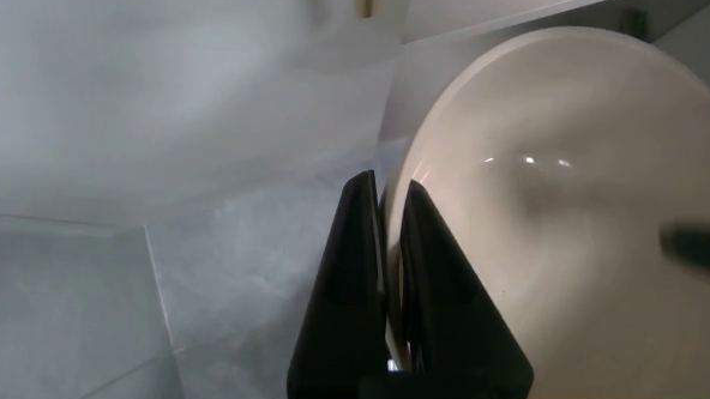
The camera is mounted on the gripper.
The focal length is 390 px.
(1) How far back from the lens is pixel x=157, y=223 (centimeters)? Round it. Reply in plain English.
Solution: The range from the camera to pixel x=157, y=223 is 66 centimeters.
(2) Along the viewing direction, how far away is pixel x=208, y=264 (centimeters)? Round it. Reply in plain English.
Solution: Looking through the camera, pixel x=208, y=264 is about 67 centimeters away.
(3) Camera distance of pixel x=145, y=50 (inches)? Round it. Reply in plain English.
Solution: The estimated depth of pixel x=145, y=50 from the camera is 9 inches.
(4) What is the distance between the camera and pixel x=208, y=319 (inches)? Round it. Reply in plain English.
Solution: The estimated depth of pixel x=208, y=319 from the camera is 26 inches.
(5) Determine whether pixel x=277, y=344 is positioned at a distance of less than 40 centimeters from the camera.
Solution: no
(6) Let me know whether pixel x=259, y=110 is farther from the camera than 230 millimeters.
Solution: yes
